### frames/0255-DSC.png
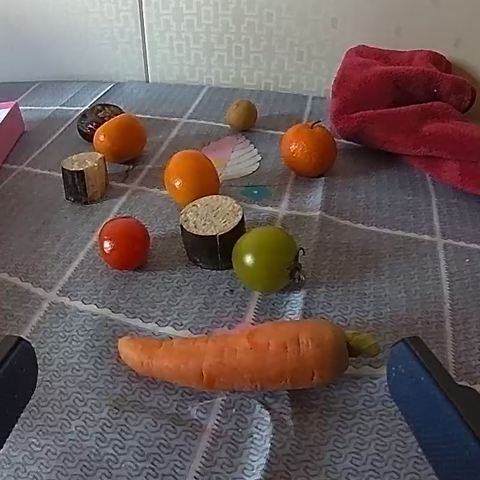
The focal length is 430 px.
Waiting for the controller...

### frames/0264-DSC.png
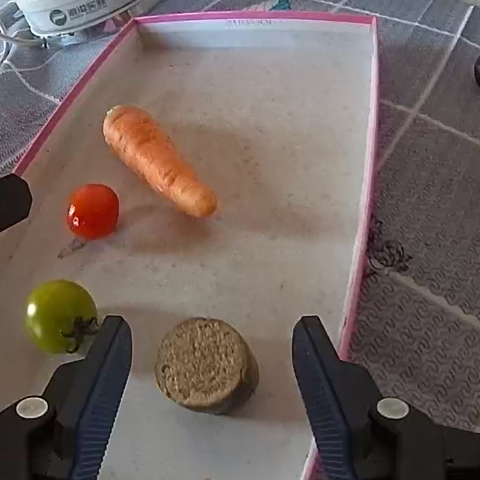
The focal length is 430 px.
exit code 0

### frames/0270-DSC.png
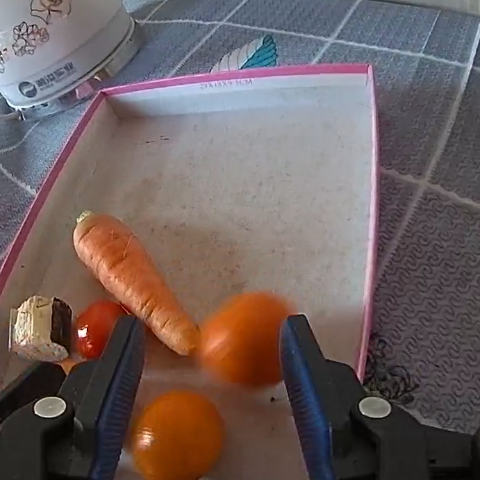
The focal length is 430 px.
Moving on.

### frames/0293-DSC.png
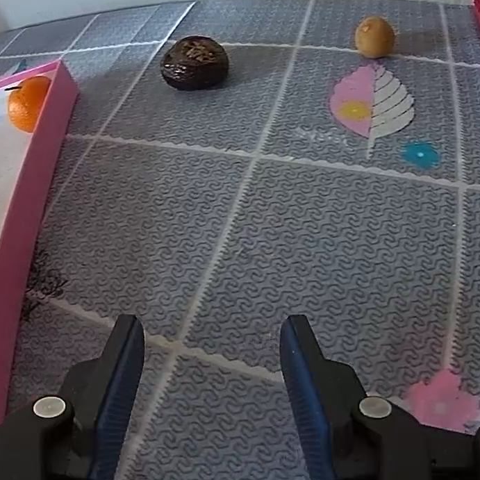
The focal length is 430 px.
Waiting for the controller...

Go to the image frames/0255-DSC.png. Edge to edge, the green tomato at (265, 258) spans 33 mm.
